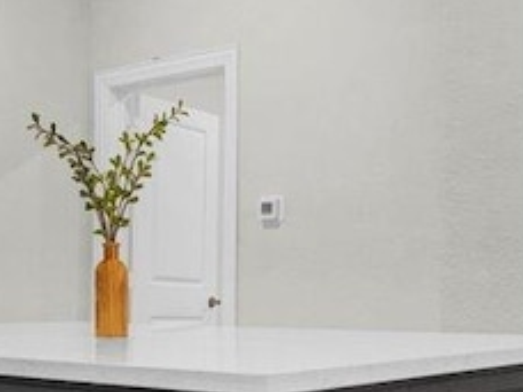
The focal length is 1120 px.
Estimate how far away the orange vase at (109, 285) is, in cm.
232.8
